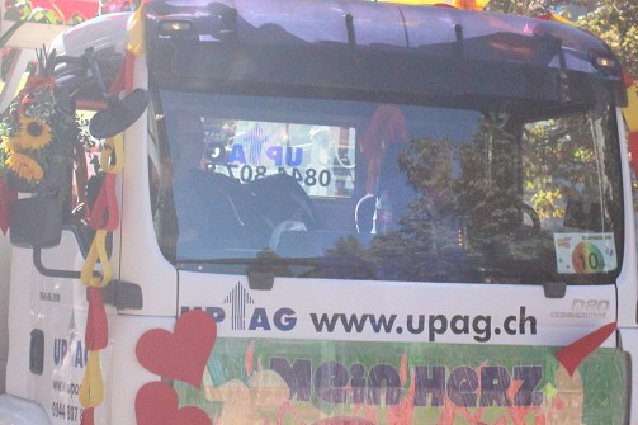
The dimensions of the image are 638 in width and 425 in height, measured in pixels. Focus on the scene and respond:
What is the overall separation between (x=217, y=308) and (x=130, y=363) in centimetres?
35

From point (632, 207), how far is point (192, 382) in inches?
76.4

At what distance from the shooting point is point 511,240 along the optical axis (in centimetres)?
585

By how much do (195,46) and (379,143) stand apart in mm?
787

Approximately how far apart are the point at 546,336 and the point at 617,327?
1.09 feet

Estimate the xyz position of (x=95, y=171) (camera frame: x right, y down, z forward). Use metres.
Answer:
(-0.83, -0.15, 5.70)

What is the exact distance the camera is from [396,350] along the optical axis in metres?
5.49

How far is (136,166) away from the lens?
5393 mm

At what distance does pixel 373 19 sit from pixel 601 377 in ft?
5.24

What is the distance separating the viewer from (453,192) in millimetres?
5783

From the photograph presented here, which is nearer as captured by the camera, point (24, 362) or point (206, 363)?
point (206, 363)

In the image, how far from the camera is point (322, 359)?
17.7 ft

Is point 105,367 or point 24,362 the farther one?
point 24,362

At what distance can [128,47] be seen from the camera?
5537 mm

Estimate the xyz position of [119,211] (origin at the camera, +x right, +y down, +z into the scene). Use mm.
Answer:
(-699, -5, 5415)

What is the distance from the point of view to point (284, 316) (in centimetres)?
536

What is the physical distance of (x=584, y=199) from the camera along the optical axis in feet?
19.7

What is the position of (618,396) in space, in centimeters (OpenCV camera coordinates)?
(113, 69, 587)

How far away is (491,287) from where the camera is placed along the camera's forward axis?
568cm

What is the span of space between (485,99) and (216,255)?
1.29m
